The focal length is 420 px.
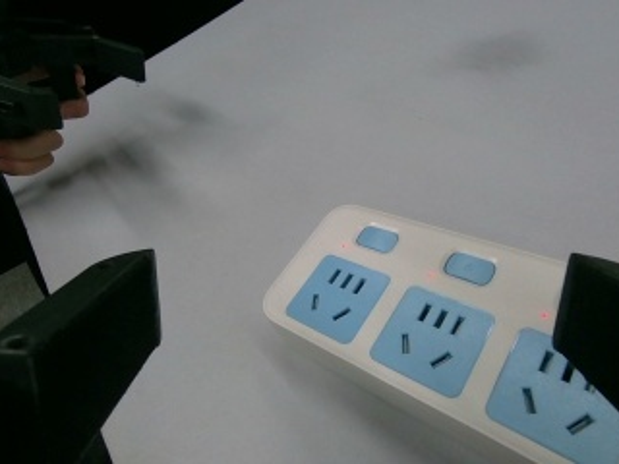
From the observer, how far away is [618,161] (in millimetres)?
205

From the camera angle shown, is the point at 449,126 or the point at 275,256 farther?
the point at 449,126

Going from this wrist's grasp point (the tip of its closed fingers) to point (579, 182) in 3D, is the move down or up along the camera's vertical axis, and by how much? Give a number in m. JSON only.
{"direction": "up", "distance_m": 0.031}

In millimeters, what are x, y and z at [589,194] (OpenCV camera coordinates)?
(133, -18, 199)

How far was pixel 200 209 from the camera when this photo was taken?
296mm

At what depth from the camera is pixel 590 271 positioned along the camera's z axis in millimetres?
81

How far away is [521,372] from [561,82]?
20.7 cm

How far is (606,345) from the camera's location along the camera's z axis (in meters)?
0.078

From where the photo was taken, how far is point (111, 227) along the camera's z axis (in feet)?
1.053

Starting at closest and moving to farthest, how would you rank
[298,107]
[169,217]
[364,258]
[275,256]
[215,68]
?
[364,258] → [275,256] → [169,217] → [298,107] → [215,68]

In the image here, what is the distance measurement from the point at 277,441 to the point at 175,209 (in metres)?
0.189

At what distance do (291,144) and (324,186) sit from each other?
0.062 metres

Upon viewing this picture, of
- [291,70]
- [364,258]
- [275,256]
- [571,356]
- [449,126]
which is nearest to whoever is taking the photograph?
[571,356]

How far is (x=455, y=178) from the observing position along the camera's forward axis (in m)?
0.234

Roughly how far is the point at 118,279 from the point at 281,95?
0.317m

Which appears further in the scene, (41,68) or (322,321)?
(41,68)

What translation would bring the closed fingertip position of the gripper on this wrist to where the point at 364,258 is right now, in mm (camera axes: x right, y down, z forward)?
(14, 5, 70)

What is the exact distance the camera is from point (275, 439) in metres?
0.173

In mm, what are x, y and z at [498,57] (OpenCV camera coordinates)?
(135, -125, 297)

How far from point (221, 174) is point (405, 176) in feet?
0.461

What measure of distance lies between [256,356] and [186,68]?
15.88 inches

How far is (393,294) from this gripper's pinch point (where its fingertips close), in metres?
0.061

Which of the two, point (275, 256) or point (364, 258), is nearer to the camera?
point (364, 258)

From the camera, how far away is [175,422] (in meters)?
0.193

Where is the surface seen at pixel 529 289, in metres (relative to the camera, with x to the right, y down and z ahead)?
(0.078, 0.020, 0.149)

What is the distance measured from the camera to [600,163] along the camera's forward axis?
0.682ft

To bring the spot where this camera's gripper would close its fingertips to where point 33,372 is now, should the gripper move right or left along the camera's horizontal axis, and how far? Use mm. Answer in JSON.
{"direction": "left", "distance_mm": 47}
